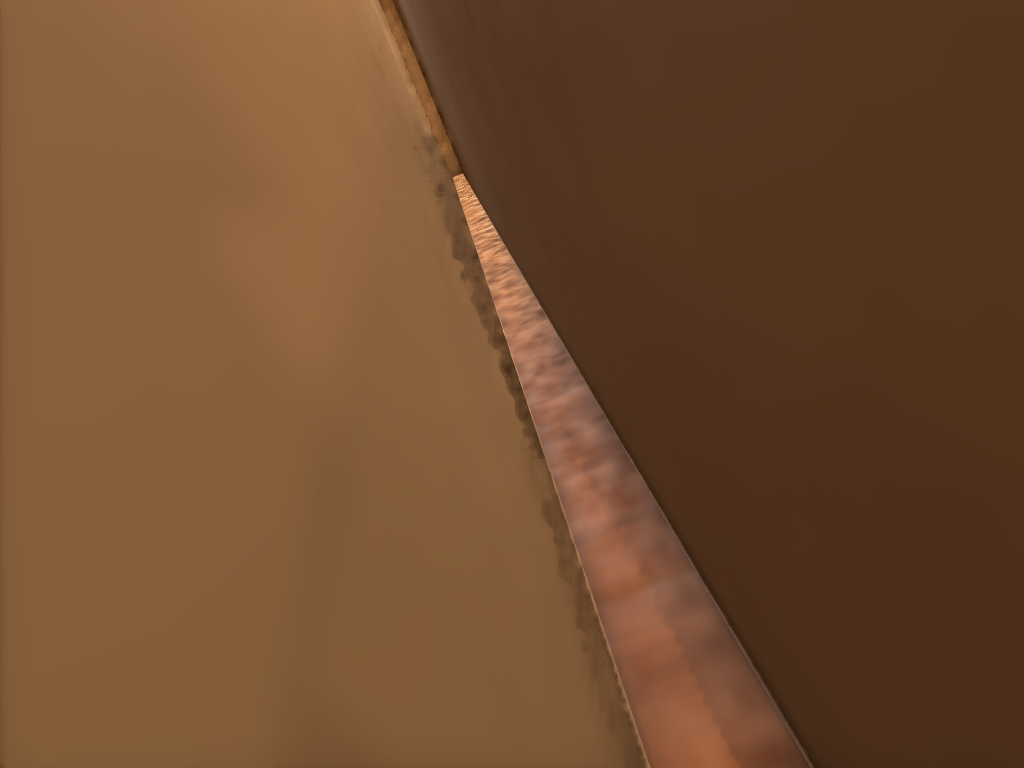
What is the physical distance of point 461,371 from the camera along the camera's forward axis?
24.2cm

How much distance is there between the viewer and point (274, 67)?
0.13 metres

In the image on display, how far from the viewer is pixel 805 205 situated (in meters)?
0.10

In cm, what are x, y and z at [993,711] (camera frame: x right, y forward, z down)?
(10.9, 11.2, 7.4)

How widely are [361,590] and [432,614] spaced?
2.5cm

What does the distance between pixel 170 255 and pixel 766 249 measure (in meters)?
0.13

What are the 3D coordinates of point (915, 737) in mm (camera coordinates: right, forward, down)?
(127, 156, 111)

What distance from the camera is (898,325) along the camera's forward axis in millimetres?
93

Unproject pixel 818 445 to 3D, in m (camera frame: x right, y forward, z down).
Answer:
(0.087, 0.141, 0.018)

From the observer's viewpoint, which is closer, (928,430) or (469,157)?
(928,430)

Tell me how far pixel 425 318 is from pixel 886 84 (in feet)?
0.52

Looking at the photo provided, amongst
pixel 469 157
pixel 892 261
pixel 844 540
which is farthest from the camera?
pixel 469 157

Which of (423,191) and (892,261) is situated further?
(423,191)

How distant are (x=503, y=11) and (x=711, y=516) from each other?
33.9 cm

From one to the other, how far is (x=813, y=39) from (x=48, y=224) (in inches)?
4.39

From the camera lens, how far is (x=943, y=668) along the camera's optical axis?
0.12 m

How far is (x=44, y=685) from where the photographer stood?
1.15 inches

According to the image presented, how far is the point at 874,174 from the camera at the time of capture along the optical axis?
0.277 ft

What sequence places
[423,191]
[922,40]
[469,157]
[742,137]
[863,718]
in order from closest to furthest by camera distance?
[922,40] < [742,137] < [863,718] < [423,191] < [469,157]

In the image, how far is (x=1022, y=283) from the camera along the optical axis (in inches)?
2.67

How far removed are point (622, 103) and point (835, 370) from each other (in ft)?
0.40

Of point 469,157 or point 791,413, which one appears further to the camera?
point 469,157

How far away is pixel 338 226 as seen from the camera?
13.2 cm
